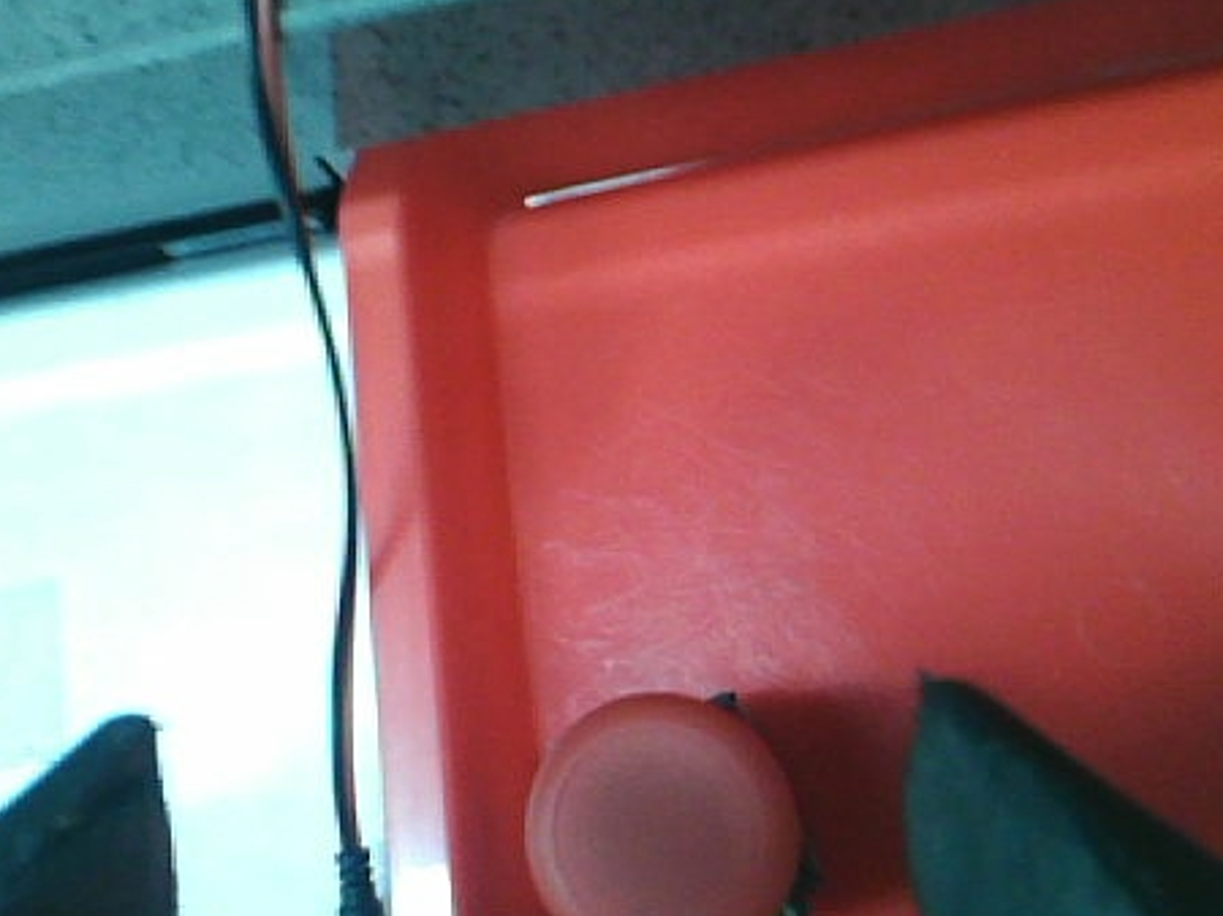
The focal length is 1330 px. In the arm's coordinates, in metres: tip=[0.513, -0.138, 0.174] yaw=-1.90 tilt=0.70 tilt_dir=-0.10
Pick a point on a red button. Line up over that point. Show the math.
Red button: at (659, 827)
Going straight down, the gripper lands at: (662, 828)
Gap right in the image ~ 0.000 m
Gap up in the image ~ 0.000 m
Image right, in the arm's axes = (cos(yaw), sin(yaw)) = (cos(-1.90), sin(-1.90)) = (-0.323, -0.946)
Image up, in the arm's axes = (-sin(yaw), cos(yaw)) = (0.946, -0.323)
Move = gap right * image right + gap up * image up = 0.000 * (-0.323, -0.946) + 0.000 * (0.946, -0.323) = (0.000, 0.000) m
Goal = tip + move = (0.513, -0.138) + (0.000, 0.000) = (0.513, -0.138) m
Distance to move = sqrt(0.000**2 + 0.000**2) = 0.000 m
Lined up to begin with (within 0.02 m)? 0.000 < 0.02, so yes
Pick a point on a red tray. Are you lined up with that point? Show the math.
Red tray: at (968, 387)
Going straight down, the gripper lands at: (662, 828)
Gap right in the image ~ 0.057 m
Gap up in the image ~ 0.084 m
Image right, in the arm's axes = (cos(yaw), sin(yaw)) = (cos(-1.90), sin(-1.90)) = (-0.323, -0.946)
Image up, in the arm's axes = (-sin(yaw), cos(yaw)) = (0.946, -0.323)
Move = gap right * image right + gap up * image up = 0.057 * (-0.323, -0.946) + 0.084 * (0.946, -0.323) = (0.061, -0.081) m
Goal = tip + move = (0.513, -0.138) + (0.061, -0.081) = (0.574, -0.219) m
Distance to move = sqrt(0.061**2 + (-0.081)**2) = 0.101 m
Lined up (within 0.02 m)? 0.101 >= 0.02, so no
